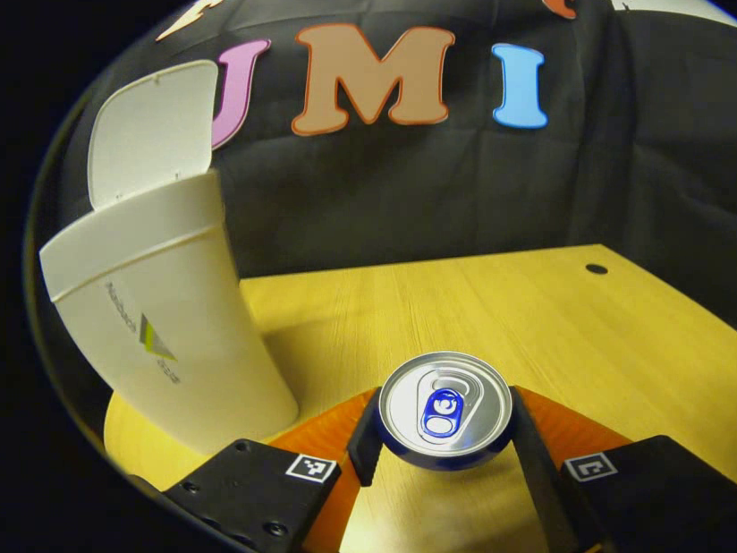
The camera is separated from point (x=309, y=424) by 10.6 cm.
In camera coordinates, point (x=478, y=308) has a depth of 42.5 cm.
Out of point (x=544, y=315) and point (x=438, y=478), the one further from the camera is point (x=544, y=315).
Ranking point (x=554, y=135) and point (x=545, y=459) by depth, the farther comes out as point (x=554, y=135).
